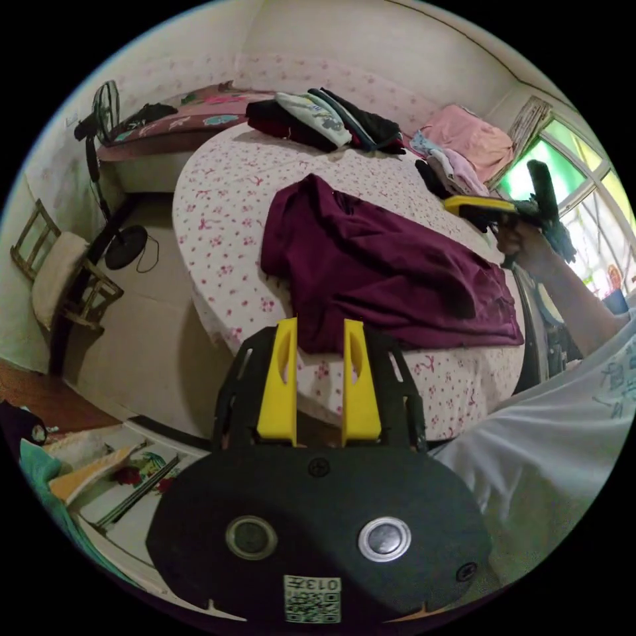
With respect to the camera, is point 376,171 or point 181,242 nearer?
point 181,242

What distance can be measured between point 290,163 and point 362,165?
10.25 inches

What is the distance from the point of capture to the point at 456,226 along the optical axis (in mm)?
525

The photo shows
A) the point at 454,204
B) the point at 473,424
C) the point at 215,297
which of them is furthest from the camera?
the point at 454,204

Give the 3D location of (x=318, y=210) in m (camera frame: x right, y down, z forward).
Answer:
(-0.003, -0.197, 0.296)

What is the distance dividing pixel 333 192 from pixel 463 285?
1.007ft

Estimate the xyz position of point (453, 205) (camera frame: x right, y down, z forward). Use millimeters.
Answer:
(555, -482, 564)

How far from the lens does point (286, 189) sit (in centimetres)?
27.7

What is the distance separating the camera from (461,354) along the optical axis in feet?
1.03

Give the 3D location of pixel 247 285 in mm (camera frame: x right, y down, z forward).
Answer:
(-97, -48, 235)

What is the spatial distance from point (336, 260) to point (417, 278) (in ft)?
0.46

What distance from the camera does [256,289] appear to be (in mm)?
237

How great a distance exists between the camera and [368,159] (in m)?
0.50

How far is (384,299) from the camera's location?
0.26 m

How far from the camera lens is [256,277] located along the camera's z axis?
0.796 ft

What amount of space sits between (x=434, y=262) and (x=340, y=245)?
16.9 cm

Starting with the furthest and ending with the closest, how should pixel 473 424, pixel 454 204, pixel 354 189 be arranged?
pixel 454 204, pixel 354 189, pixel 473 424

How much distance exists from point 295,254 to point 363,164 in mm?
505

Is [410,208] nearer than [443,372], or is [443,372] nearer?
[443,372]

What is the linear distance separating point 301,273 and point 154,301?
1229 mm

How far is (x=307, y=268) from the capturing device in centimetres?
24.3

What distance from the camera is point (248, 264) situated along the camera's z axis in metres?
0.24
